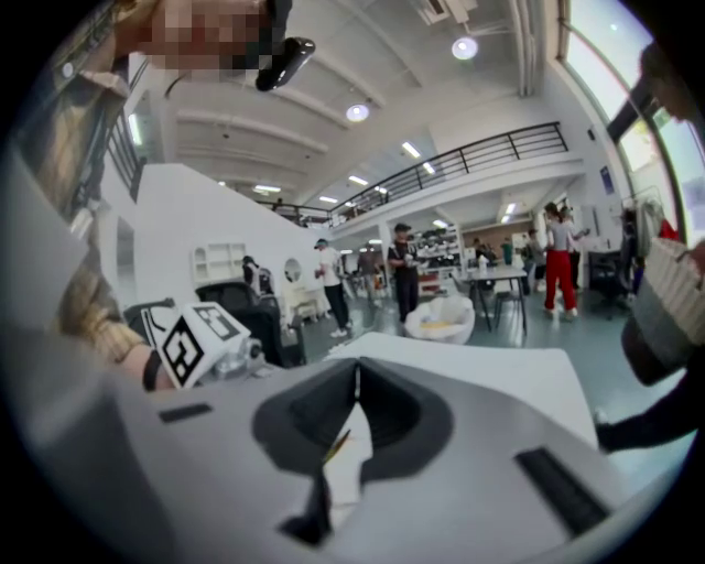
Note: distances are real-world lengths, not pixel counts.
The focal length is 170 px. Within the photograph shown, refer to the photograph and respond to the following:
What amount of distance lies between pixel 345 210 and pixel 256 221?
13.440ft

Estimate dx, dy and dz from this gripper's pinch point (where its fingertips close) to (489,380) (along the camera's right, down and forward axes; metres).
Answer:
(0.311, 0.184, 0.179)

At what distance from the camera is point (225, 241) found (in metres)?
2.475

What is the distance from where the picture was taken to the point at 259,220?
10.028 ft

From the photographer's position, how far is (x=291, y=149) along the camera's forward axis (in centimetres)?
506.7

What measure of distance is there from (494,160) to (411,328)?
4.086 meters

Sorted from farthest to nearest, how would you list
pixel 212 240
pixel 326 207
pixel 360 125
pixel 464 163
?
pixel 326 207
pixel 360 125
pixel 464 163
pixel 212 240

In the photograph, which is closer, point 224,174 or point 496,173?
point 496,173

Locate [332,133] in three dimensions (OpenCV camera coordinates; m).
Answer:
(-0.923, -5.215, 4.862)

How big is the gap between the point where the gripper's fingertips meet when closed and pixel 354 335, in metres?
2.831

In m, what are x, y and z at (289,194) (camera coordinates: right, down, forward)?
(-3.520, -4.291, 7.660)

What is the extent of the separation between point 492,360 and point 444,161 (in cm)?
462.1

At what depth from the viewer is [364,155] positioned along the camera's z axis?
4.836m

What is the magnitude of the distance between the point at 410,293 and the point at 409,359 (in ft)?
6.581

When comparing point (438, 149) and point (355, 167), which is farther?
point (355, 167)

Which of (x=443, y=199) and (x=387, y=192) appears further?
(x=387, y=192)

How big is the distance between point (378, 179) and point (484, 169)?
5196 millimetres

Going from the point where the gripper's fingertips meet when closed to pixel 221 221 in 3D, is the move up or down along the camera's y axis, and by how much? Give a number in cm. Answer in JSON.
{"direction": "up", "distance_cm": 106.8}

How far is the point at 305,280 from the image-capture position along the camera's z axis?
3.884m

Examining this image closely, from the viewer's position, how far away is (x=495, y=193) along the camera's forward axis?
295.5cm

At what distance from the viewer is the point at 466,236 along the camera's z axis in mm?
6063

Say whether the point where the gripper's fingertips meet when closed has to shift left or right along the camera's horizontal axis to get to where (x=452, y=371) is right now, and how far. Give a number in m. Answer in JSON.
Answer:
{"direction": "right", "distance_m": 0.251}

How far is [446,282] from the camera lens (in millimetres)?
5097

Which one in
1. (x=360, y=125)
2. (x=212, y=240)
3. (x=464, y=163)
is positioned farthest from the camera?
(x=360, y=125)

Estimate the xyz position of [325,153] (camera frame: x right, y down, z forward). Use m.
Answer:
(-1.296, -5.012, 5.724)

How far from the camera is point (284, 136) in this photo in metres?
4.191

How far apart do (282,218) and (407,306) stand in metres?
3.256
